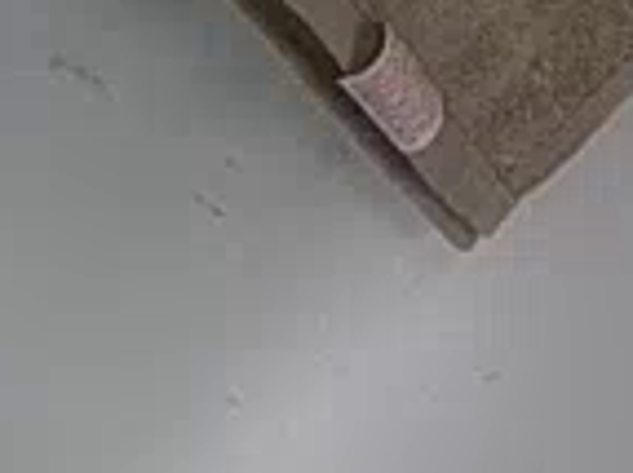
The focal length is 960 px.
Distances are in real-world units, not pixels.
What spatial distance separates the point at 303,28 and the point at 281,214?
64 mm

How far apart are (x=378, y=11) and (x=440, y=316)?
102 mm

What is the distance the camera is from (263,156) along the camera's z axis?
0.848 feet

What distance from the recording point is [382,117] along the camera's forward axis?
0.226 m

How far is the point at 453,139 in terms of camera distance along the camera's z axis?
0.813 feet

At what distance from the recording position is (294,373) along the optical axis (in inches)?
11.38

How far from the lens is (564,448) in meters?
0.327

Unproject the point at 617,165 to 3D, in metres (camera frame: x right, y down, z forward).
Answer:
(0.090, -0.021, 0.284)

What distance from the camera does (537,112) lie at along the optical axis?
25.8cm

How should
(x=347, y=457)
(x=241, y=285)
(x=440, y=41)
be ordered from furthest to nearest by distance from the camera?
(x=347, y=457), (x=241, y=285), (x=440, y=41)

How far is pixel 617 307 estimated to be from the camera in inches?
12.08

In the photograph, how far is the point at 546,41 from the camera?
25.3 cm

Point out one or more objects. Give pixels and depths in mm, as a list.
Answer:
- small label [396, 86]: 221 mm

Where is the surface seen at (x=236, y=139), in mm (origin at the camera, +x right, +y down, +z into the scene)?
(-20, -25, 255)

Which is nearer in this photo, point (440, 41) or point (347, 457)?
point (440, 41)

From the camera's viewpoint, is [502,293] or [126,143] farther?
[502,293]

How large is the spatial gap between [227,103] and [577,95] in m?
0.094

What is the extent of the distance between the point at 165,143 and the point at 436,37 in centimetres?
7.3
